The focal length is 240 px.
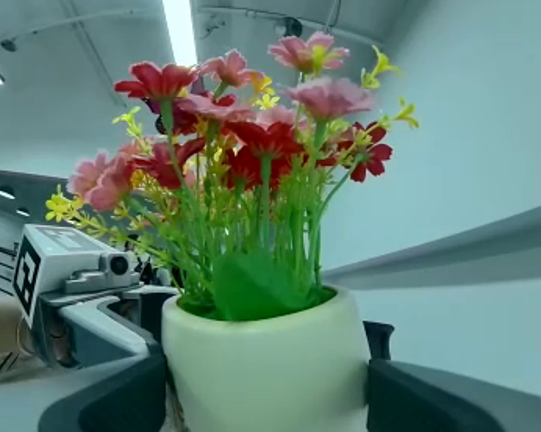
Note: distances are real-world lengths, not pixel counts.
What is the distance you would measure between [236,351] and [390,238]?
123.9 cm

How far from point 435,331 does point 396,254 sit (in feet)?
1.368

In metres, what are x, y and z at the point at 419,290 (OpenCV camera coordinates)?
(0.736, 0.346, 1.009)

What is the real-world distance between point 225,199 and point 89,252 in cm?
18.0

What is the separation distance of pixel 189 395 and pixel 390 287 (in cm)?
145.1

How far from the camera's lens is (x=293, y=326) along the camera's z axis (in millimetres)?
64

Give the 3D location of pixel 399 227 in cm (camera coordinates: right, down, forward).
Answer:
(63.0, 4.5, 107.6)

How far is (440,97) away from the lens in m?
0.895

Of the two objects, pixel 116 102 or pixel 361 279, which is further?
pixel 116 102

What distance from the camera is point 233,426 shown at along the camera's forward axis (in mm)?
59

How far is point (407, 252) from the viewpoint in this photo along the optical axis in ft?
3.417

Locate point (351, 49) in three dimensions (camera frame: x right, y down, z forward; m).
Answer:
(0.637, -1.346, 1.684)

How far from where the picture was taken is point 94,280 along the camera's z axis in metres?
0.170

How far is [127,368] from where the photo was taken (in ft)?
0.194

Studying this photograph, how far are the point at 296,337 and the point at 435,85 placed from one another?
4.378 ft

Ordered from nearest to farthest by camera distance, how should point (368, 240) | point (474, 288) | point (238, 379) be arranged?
point (238, 379) < point (474, 288) < point (368, 240)

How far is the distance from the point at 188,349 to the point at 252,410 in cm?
2.9

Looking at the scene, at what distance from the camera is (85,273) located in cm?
16.9

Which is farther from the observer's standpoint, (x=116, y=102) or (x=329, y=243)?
(x=116, y=102)

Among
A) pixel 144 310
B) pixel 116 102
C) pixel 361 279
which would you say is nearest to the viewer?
pixel 144 310

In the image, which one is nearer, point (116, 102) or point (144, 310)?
point (144, 310)

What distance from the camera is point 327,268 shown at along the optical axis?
1.957 m

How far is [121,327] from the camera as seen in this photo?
0.373ft
